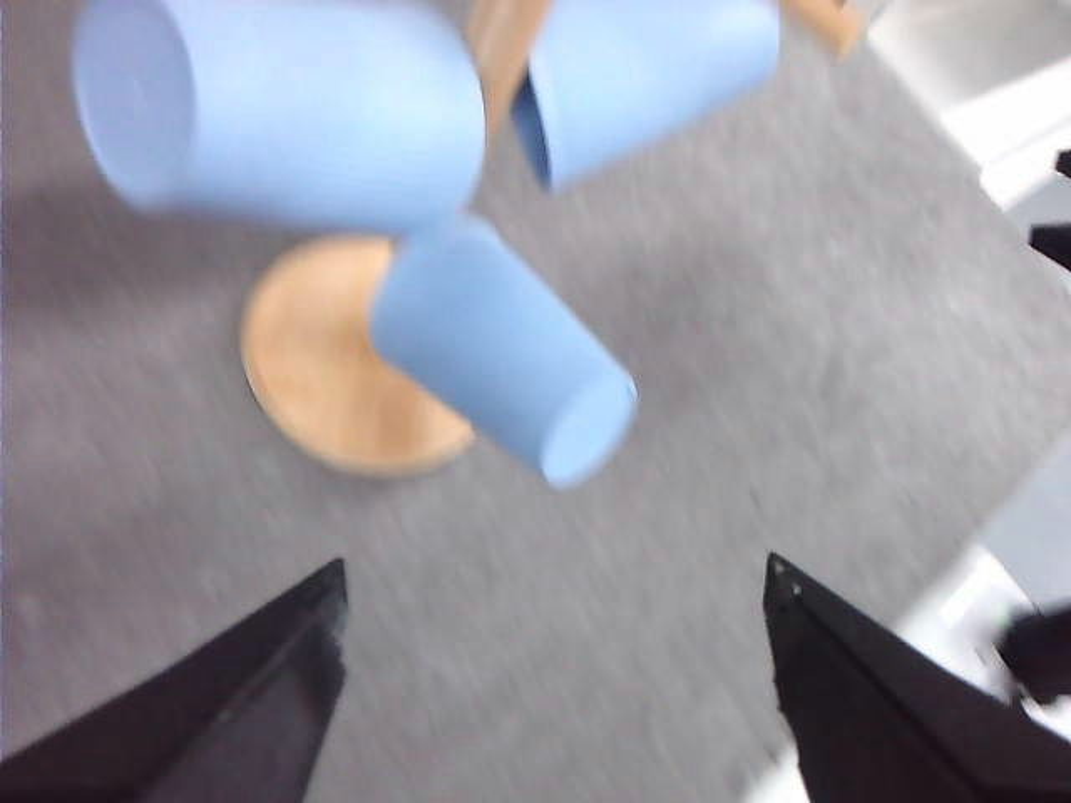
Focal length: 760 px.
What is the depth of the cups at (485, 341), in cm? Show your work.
Physical span ≈ 13.0 cm
Edge pixels: (397, 253), (604, 460)
Apparent span = √((604 - 397)² + (460 - 253)²) = 293 px
Distance = focal length × physical span / apparent span = 760 × 13.0 / 293 = 33.7 cm
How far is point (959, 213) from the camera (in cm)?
79.9
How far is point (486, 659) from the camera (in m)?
0.423
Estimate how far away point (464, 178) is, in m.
0.283
